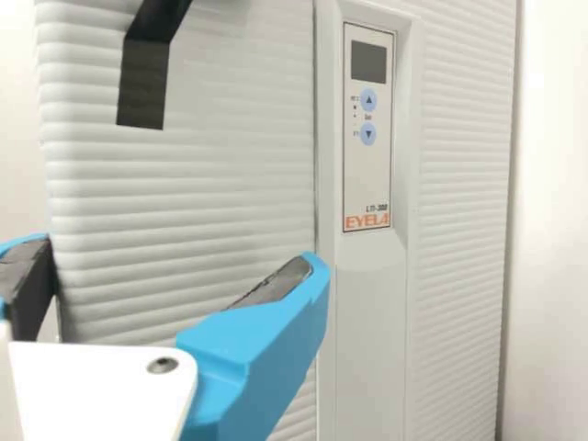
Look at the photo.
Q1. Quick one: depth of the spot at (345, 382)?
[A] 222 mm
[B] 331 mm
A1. A

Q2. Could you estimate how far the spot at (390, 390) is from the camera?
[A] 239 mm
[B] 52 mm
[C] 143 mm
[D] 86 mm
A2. A

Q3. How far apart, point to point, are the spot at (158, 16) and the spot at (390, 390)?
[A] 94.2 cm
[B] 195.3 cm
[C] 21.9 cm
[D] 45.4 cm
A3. C

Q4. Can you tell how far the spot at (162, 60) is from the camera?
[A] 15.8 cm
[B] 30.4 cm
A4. A

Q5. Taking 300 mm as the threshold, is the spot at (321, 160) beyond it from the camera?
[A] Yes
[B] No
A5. B

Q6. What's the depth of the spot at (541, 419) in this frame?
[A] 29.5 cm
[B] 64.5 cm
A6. A

